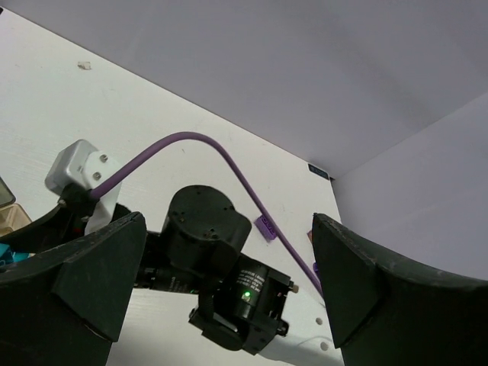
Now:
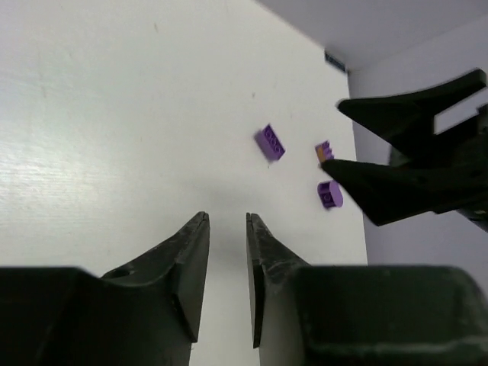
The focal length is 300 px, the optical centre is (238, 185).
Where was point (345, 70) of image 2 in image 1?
[328, 177]
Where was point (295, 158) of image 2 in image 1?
[289, 240]
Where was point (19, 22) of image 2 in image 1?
[107, 148]
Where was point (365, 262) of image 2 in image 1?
hidden
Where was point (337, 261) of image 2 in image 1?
hidden
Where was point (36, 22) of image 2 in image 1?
[115, 147]
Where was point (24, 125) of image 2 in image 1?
hidden
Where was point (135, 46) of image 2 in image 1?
[170, 160]
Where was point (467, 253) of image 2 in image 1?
hidden
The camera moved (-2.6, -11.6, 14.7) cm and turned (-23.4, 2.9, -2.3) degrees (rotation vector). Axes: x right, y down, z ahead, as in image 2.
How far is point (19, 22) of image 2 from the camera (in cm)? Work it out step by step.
Same point in image 1: (107, 148)
Lens distortion: small
Without the rotation = (107, 148) rotated by (23.4, -2.9, 2.3) degrees = (70, -1)
Disparity in x = 70 - 19 = 51 px
Pixels from centre = 70 - 238 = -168 px
Depth = (focal length · move right - pixels from centre · move ahead) / disparity = (300 · (-2.6) - (-168) · 14.7) / 51 = (-780 - (-2469.6)) / 51 = 1689.6 / 51 = 33.1 cm
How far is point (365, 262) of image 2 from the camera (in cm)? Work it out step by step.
Same point in image 1: hidden, so can't triangulate
Depth ≈ 76.7 cm
